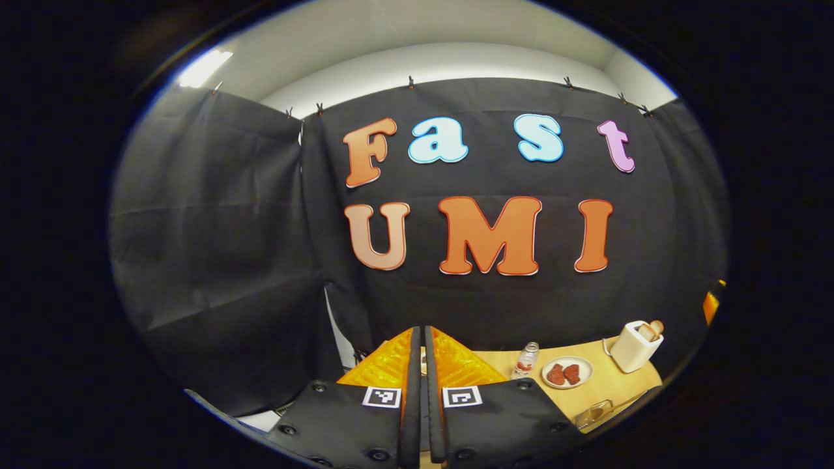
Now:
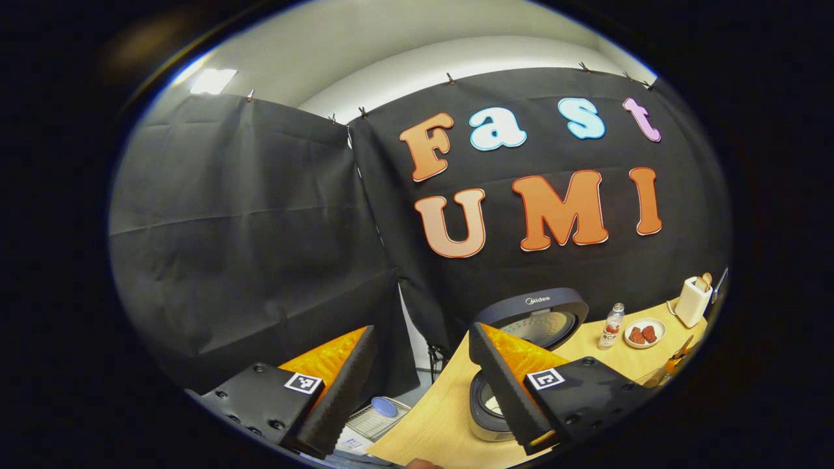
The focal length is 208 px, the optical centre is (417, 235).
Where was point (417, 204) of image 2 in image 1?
[346, 210]
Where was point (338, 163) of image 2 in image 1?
[281, 159]
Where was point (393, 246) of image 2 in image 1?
[321, 248]
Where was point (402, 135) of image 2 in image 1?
[346, 138]
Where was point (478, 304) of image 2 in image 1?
[398, 317]
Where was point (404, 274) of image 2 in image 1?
[331, 277]
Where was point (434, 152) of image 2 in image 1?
[371, 159]
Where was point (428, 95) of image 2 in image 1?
[383, 98]
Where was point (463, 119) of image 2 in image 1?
[408, 127]
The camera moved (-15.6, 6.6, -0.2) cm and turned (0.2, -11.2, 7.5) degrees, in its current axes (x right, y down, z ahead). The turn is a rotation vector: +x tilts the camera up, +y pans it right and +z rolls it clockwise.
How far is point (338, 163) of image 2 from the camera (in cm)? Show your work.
Match in image 1: (281, 159)
Lens distortion: too large to triangulate
Depth ≈ 94.4 cm
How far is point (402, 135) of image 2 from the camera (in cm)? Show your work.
Match in image 1: (346, 138)
Lens distortion: too large to triangulate
Depth ≈ 92.2 cm
